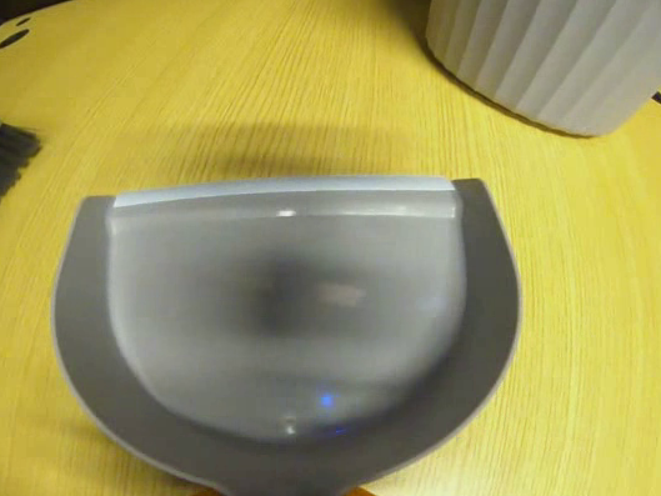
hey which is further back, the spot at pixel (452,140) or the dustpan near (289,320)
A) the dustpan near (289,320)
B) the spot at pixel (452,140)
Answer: B) the spot at pixel (452,140)
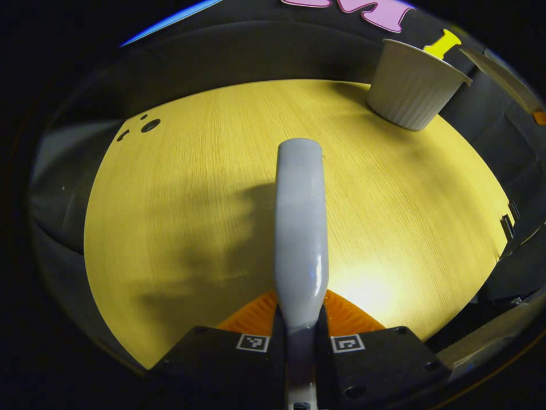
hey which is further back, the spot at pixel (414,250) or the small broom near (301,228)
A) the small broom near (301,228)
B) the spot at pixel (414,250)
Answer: B) the spot at pixel (414,250)
